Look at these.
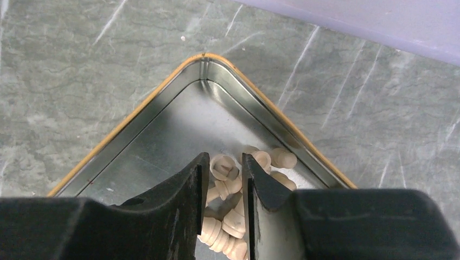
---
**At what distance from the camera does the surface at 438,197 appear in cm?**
21.2cm

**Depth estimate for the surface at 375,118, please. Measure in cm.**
20.8cm

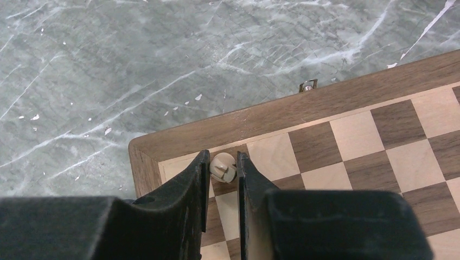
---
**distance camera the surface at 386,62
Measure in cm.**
19.9cm

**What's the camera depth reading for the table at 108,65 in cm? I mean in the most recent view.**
20.9cm

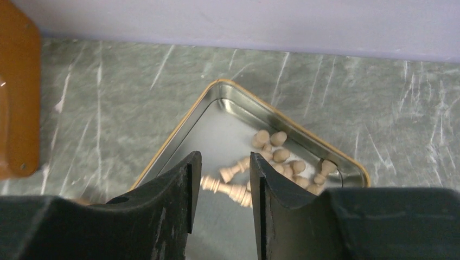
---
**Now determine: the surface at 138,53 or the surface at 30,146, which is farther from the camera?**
the surface at 138,53

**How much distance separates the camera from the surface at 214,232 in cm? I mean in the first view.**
16.1cm

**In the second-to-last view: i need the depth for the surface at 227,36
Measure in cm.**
20.9cm

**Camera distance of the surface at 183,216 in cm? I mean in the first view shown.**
8.6cm

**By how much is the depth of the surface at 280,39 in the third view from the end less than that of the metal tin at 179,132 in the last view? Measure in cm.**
3.8cm

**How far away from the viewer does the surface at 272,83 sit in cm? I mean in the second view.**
20.0cm

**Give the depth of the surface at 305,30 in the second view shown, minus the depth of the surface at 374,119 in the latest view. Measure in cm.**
-8.7cm

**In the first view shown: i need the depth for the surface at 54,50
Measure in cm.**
17.1cm

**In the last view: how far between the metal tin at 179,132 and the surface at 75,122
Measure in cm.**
13.7cm

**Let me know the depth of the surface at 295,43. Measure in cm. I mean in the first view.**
20.1cm

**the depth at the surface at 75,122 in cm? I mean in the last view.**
27.4cm

